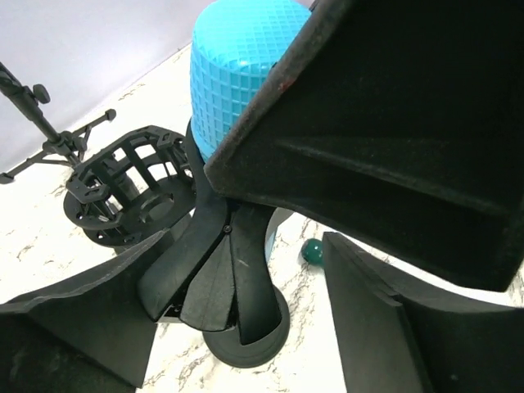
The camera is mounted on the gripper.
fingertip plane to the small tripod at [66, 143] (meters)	0.260
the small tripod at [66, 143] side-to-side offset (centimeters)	left: 26.6
